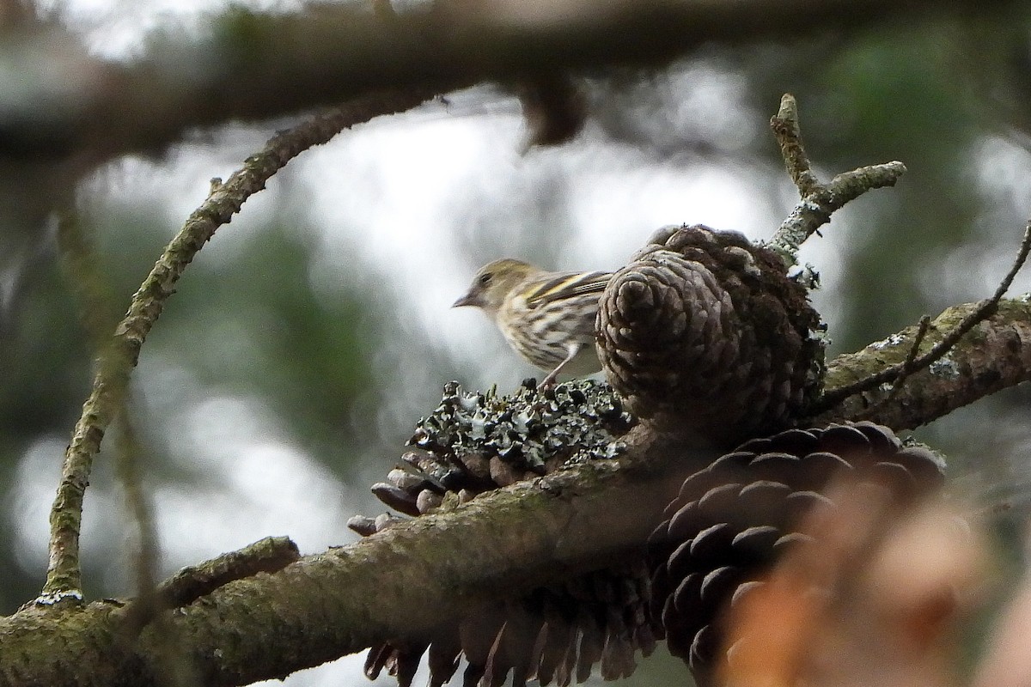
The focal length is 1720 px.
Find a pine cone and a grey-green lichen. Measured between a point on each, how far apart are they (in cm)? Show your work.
Pine cone: at (710, 337), depth ~ 55.0 cm
Grey-green lichen: at (526, 424), depth ~ 58.9 cm
Offset in the image plane ~ 6.6 cm
Depth offset = 58.9 - 55.0 = 3.9 cm
Distance = sqrt(offset in the image plane**2 + depth offset**2) = sqrt(6.6**2 + 3.9**2) = 7.7 cm
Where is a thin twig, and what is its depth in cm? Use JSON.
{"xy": [153, 307], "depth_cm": 53.6}
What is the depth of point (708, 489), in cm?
54.3
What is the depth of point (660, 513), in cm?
55.3
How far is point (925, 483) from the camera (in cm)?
53.2
